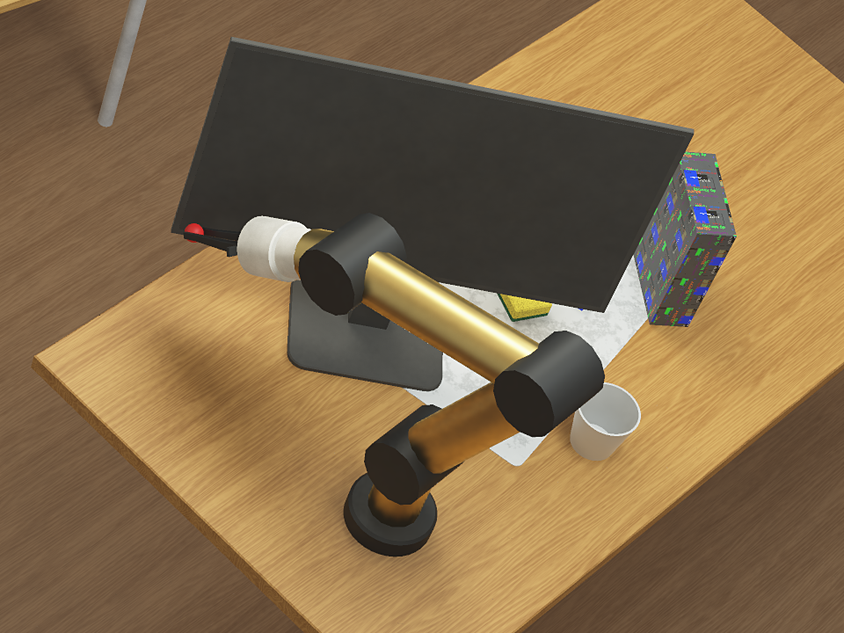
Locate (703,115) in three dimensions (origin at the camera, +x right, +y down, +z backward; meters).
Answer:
(0.436, -0.311, -4.539)

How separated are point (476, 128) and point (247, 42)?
0.323 meters

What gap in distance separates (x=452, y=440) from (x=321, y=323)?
18.15 inches

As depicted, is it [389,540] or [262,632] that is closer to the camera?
[389,540]

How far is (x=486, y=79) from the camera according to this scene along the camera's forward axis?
14.636 feet

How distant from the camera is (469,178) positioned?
12.545 feet

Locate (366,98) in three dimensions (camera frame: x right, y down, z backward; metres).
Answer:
(-0.071, -0.276, -3.711)

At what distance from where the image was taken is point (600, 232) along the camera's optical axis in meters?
3.903

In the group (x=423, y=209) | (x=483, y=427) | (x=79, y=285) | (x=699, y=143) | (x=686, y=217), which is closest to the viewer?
(x=483, y=427)

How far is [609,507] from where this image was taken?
400.5 cm

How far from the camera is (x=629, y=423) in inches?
158.95

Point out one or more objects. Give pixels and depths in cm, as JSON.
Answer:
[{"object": "cup", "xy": [604, 423], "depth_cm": 407.9}, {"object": "monitor", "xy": [431, 179], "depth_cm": 382.7}]

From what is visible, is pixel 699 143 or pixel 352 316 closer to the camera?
pixel 352 316

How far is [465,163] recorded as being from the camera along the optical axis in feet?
12.477

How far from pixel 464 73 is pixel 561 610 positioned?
1.232m

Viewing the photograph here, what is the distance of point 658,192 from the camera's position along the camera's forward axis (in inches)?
151.27

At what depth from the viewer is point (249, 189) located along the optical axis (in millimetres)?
3846

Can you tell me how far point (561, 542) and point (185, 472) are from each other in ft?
1.696
